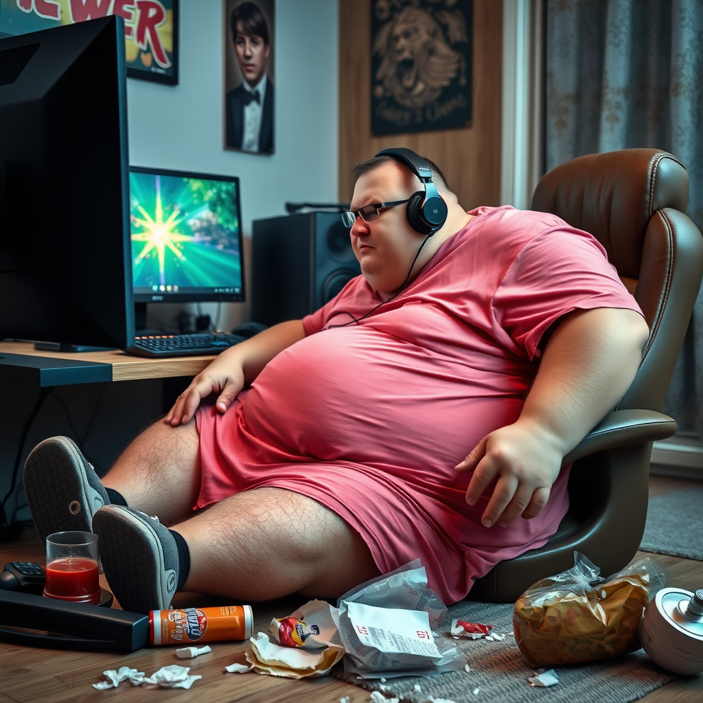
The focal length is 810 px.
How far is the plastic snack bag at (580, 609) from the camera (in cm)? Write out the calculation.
Edges: (514, 604), (646, 604)
Real size ≈ 19.4 cm
Size in pixels = 646 - 514 = 132 px
Depth = focal length · real size / size in pixels = 810 · 19.4 / 132 = 119.0 cm
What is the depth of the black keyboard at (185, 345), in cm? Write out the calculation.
Edges: (129, 347), (241, 342)
Real size ≈ 25.3 cm
Size in pixels = √((241 - 129)² + (347 - 342)²) = 112 px
Depth = focal length · real size / size in pixels = 810 · 25.3 / 112 = 183.0 cm
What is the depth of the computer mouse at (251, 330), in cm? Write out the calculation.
Edges: (231, 332), (267, 327)
Real size ≈ 9.9 cm
Size in pixels = √((267 - 231)² + (332 - 327)²) = 36 px
Depth = focal length · real size / size in pixels = 810 · 9.9 / 36 = 222.8 cm
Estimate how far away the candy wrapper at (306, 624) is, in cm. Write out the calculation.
Edges: (269, 627), (338, 627)
Real size ≈ 10.6 cm
Size in pixels = 338 - 269 = 69 px
Depth = focal length · real size / size in pixels = 810 · 10.6 / 69 = 124.4 cm
